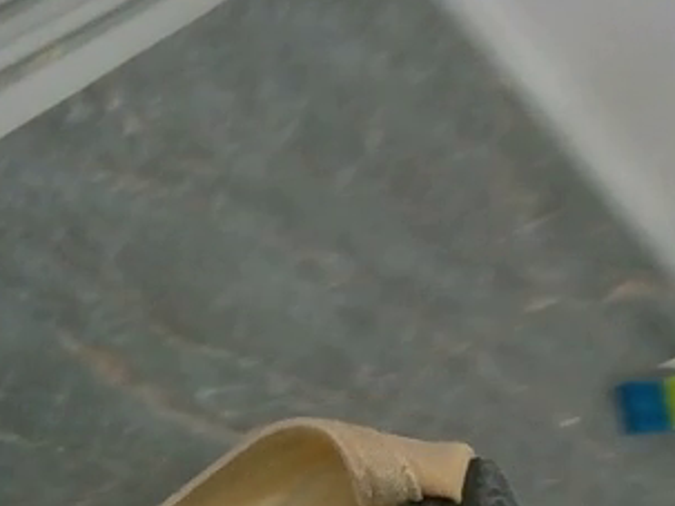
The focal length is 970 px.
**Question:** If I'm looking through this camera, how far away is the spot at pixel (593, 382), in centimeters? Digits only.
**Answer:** 56.9

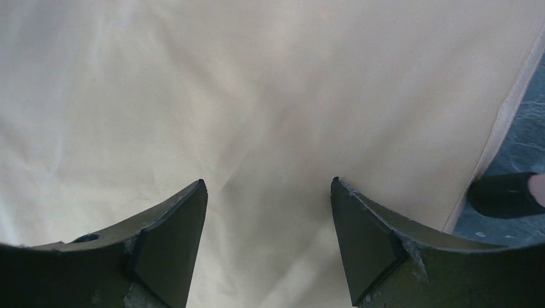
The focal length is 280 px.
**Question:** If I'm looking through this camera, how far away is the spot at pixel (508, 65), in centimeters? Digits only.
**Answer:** 13.8

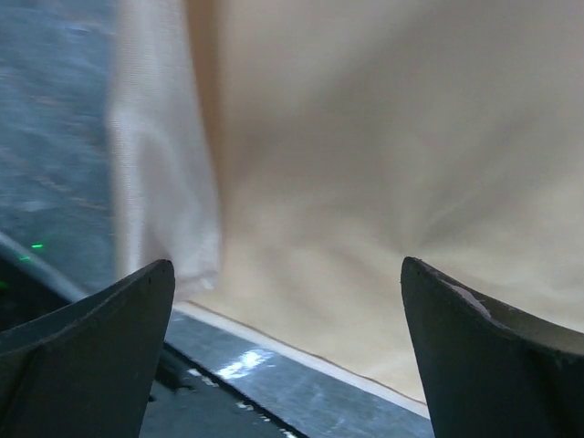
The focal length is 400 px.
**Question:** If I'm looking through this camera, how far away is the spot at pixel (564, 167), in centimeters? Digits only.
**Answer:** 13.6

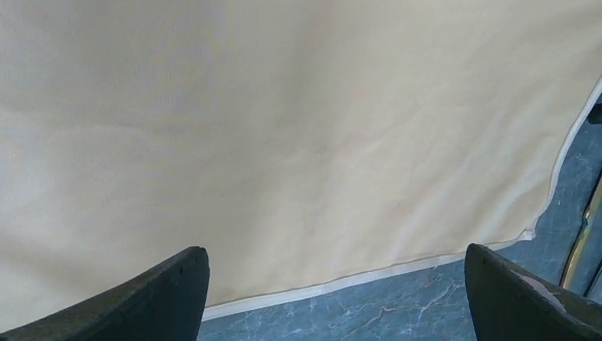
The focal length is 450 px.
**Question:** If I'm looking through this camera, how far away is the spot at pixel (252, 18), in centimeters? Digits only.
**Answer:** 24.6

